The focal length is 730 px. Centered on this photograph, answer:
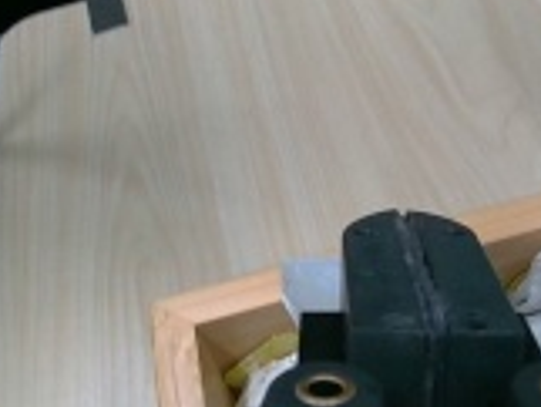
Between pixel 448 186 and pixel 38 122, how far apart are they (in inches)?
8.38

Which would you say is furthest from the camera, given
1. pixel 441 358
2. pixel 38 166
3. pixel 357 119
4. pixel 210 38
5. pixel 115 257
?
pixel 210 38

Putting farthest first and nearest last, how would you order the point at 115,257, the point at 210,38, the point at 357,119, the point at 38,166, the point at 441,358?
1. the point at 210,38
2. the point at 38,166
3. the point at 357,119
4. the point at 115,257
5. the point at 441,358

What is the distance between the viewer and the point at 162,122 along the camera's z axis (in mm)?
368

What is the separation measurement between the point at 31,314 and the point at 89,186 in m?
0.068

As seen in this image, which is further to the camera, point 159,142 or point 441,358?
point 159,142

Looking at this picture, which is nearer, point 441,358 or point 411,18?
point 441,358

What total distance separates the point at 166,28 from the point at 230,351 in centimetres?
25.1

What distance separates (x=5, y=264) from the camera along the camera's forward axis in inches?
13.06

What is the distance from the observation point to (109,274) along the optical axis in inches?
12.43

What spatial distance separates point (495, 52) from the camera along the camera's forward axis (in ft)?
1.154

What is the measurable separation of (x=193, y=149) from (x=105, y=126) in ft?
0.175

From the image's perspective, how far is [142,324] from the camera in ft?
0.970

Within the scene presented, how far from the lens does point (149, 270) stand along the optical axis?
1.023 feet

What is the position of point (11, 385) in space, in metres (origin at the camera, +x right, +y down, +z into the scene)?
(-0.099, 0.070, 0.291)

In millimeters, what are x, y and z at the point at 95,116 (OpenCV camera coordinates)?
(-88, -44, 382)

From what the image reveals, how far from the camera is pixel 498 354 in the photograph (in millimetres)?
75

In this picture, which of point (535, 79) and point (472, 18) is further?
point (472, 18)

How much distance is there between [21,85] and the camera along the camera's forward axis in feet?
1.346

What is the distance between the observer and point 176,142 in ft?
1.172

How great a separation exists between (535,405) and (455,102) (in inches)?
11.27

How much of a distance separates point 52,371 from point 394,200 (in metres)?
0.154

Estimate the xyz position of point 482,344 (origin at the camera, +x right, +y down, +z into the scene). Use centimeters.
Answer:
(2.3, 1.5, 7.5)
